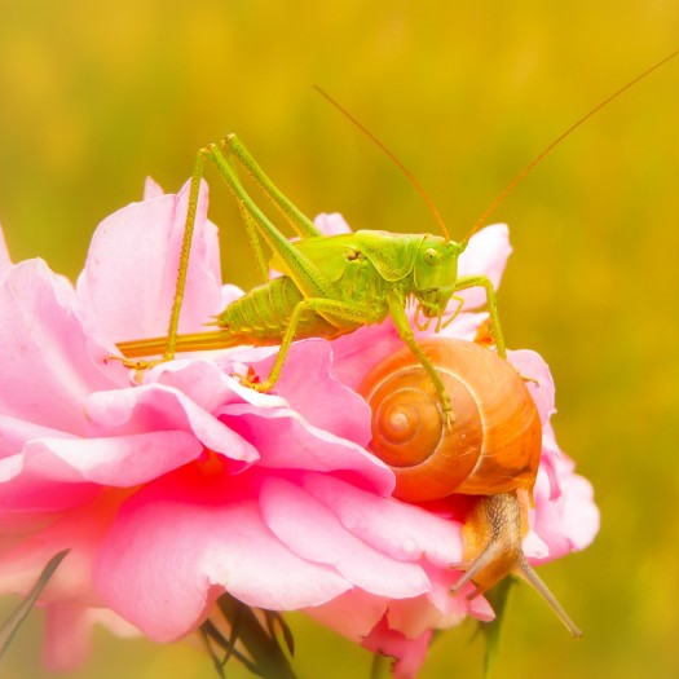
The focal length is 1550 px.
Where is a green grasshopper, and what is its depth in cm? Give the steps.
Pixel: (320, 280)
Endpoints: (177, 274), (493, 292)
Size in the image = √((493 - 177)² + (292 - 274)²) = 317 px
Physical size ≈ 3.9 cm
Distance from the camera = focal length · physical size / size in the image = 1550 · 3.9 / 317 = 19.1 cm
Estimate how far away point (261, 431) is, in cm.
16.3
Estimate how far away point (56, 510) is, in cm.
16.6
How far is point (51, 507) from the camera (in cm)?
16.5
